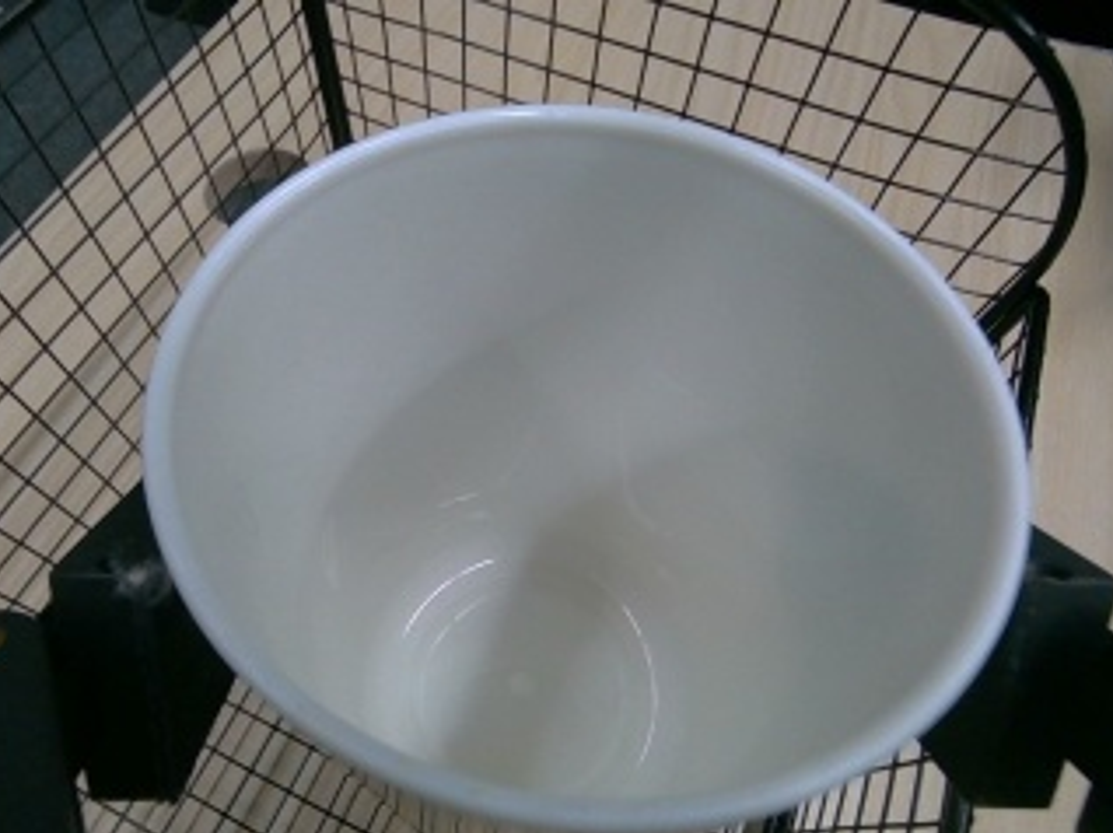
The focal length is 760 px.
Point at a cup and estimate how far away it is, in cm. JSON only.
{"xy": [586, 456], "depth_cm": 10.4}
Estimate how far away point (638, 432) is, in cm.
9.5
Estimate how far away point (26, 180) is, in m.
1.119
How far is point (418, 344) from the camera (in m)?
0.086
